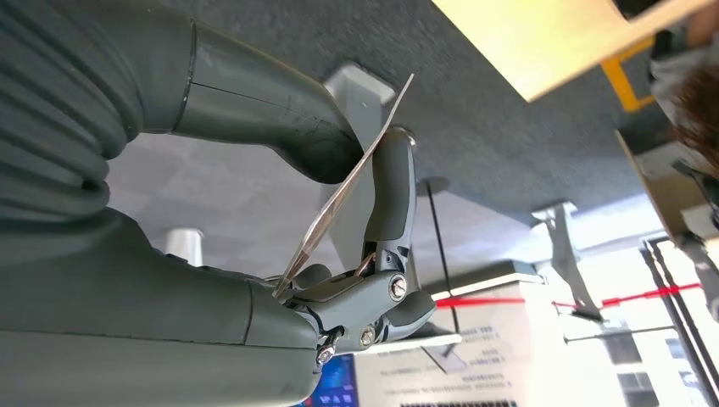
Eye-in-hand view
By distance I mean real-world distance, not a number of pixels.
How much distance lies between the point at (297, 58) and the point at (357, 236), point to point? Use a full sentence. The distance from the point at (297, 58) to the point at (357, 236) is 74 cm.
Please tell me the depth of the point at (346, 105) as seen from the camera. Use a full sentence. In this image, the depth of the point at (346, 105) is roughly 145 cm.
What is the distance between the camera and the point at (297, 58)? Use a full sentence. Judging by eye, the point at (297, 58) is 142 cm from the camera.
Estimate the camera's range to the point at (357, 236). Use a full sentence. The range from the camera to the point at (357, 236) is 126 cm.
